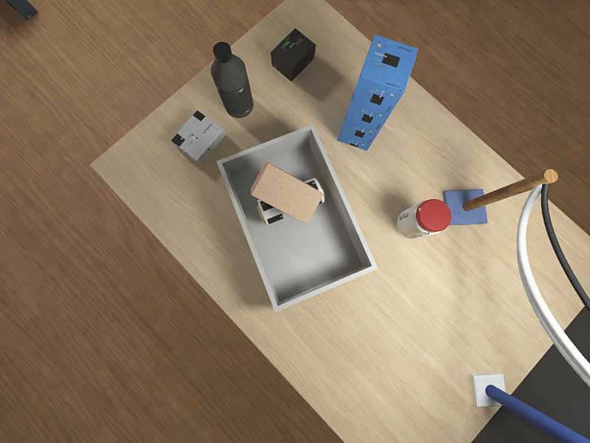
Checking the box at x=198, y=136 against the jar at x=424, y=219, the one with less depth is the jar.
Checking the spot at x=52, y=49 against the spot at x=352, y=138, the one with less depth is the spot at x=352, y=138.
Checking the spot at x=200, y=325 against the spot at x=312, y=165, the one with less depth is the spot at x=312, y=165.
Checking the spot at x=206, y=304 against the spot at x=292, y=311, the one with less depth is the spot at x=292, y=311.
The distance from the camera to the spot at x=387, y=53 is 18 in.
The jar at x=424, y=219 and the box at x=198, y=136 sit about 19 in from each other.
